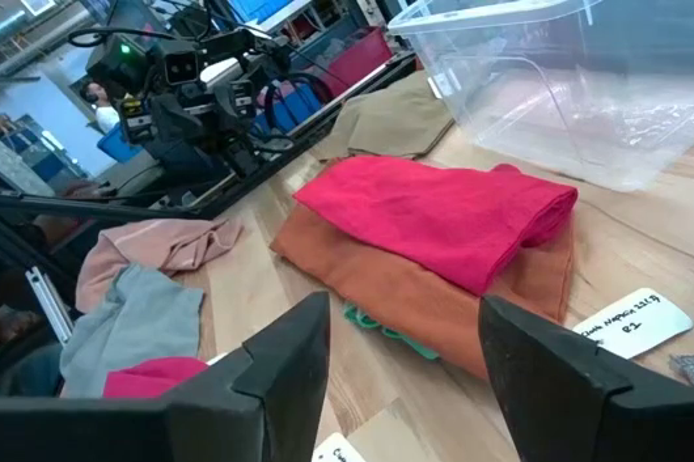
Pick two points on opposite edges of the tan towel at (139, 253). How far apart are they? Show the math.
Actual size: about 23.9 cm
Endpoints: (79, 278), (223, 220)
Apparent size = sqrt((223 - 79)^2 + (278 - 220)^2) = 155 px
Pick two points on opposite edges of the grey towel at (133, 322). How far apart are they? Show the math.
Actual size: about 19.2 cm
Endpoints: (61, 354), (202, 292)
Apparent size = sqrt((202 - 61)^2 + (354 - 292)^2) = 154 px
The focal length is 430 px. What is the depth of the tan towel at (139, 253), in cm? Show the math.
Distance from the camera = focal length * actual size / apparent size = 430 * 23.9 / 155 = 66.3 cm
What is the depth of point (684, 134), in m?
0.312
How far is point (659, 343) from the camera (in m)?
0.214
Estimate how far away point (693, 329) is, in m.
0.211
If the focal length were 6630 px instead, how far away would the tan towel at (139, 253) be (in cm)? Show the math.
Distance from the camera = focal length * actual size / apparent size = 6630 * 23.9 / 155 = 1022.3 cm
